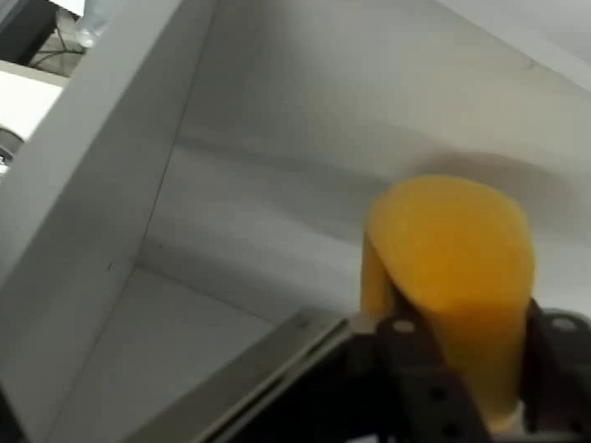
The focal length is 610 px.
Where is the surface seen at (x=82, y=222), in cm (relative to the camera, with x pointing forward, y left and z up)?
(13.4, 4.5, 0.0)

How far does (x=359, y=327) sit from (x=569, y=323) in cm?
4.4

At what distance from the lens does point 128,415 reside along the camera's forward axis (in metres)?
0.341

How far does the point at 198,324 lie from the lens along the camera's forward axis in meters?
0.377

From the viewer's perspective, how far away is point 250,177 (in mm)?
249

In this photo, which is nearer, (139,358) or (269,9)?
(269,9)

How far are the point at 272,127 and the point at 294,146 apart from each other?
1.1cm

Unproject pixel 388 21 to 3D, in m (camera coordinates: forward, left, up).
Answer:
(0.161, -0.025, 0.053)

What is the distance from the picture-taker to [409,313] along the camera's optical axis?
12.9 cm

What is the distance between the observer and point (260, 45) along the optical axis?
184mm

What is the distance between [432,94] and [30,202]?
117 mm

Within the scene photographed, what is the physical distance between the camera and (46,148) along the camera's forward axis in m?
0.103

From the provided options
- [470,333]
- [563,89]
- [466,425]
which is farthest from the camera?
[563,89]

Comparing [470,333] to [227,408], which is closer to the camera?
[227,408]

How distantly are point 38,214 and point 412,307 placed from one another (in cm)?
7.9

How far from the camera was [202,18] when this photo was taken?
161 mm

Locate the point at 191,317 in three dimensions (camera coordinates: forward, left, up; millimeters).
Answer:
(377, 63, -59)

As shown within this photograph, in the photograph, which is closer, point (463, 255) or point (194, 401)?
point (194, 401)

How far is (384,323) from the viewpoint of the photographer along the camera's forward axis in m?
0.126

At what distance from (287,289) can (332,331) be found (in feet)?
0.718

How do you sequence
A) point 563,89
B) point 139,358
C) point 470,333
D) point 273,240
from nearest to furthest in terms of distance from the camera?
point 470,333
point 563,89
point 273,240
point 139,358

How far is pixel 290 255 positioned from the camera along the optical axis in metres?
0.299

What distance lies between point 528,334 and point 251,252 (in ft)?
0.637
